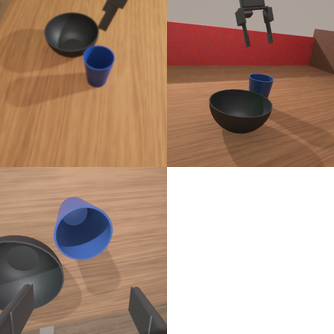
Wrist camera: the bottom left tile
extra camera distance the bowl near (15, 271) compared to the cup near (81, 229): 47 millimeters.
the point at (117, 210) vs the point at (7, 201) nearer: The point at (7, 201).
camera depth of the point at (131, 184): 286 millimeters.
